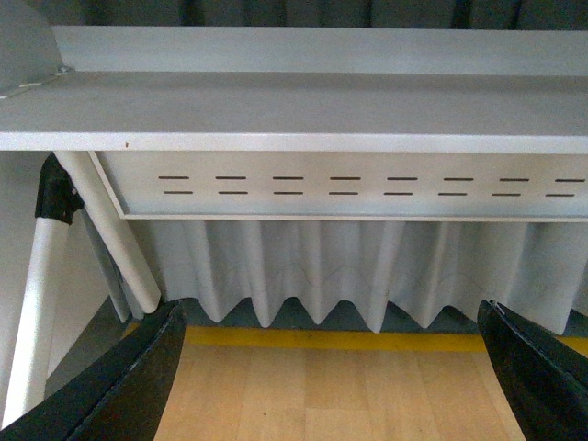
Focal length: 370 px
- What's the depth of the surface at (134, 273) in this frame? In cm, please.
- That's 65.4 cm.
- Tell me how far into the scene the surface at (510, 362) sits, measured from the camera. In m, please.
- 0.085 m or so.
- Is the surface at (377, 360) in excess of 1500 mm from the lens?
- No.
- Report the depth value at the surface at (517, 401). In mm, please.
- Estimated at 83 mm.
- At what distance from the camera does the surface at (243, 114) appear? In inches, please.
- 16.2 in from the camera.
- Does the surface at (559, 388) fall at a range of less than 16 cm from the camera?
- Yes.
